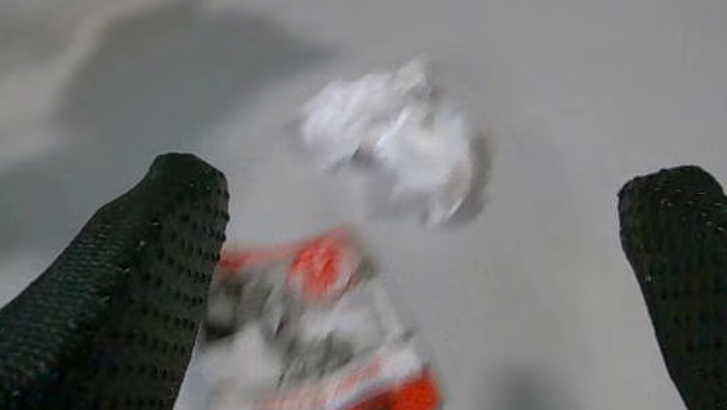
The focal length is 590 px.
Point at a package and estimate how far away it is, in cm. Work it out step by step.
Pixel: (325, 399)
Edge pixels: (210, 396), (424, 354)
Size in pixels = sqrt((424 - 210)**2 + (396 - 354)**2) = 218 px
True size ~ 6.6 cm
Depth = focal length * true size / size in pixels = 590 * 6.6 / 218 = 17.9 cm
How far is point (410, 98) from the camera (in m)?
0.268
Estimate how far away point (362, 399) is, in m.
0.172
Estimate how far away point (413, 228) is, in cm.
22.6
